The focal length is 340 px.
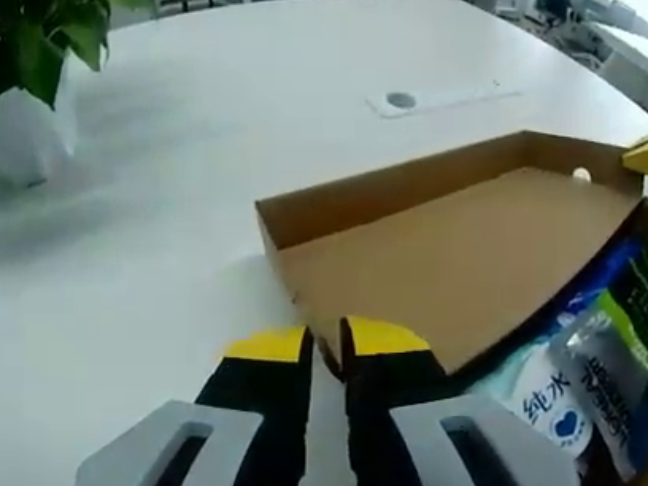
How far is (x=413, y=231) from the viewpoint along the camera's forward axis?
24.2cm

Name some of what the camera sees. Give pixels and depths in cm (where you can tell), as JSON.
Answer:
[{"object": "brown cardboard shoe box", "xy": [431, 258], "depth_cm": 20.8}, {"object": "socket strip", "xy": [431, 97], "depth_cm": 42.2}, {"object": "potted plant", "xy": [2, 29]}, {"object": "table", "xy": [161, 283], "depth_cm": 24.2}]

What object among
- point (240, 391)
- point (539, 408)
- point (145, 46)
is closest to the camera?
point (240, 391)

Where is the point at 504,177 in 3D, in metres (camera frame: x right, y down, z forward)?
(0.184, -0.060, 0.304)

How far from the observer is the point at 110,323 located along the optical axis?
0.216 metres

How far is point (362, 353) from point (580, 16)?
15.540ft

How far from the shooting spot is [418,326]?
15.9 cm

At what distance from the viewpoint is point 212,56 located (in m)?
0.478

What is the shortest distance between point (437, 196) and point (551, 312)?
0.144 m

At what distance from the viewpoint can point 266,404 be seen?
0.241 feet

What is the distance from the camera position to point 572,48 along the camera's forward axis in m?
2.770

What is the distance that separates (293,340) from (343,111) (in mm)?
346

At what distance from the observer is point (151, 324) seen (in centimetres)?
22.1

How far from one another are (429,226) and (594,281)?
0.141m

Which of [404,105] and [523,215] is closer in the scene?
[523,215]

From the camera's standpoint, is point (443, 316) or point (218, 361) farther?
point (218, 361)

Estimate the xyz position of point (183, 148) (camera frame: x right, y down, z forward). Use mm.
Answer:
(-154, -98, 335)

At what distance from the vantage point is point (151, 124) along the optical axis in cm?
35.9
